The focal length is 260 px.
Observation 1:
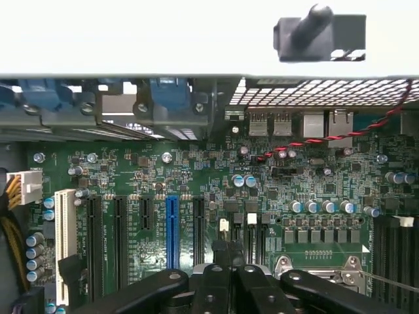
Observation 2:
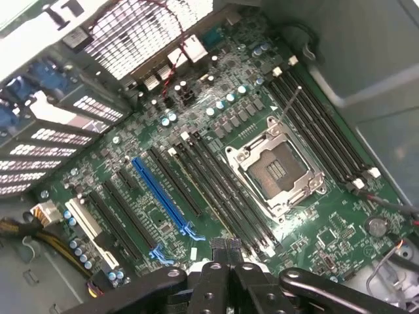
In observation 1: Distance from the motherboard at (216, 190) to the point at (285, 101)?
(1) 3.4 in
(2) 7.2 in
1

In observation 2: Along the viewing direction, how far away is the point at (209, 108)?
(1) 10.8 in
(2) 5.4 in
1

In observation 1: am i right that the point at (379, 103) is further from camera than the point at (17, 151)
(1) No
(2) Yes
1

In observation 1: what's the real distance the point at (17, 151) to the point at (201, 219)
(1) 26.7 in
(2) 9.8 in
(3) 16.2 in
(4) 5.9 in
4

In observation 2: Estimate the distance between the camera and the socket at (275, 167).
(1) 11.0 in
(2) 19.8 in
1

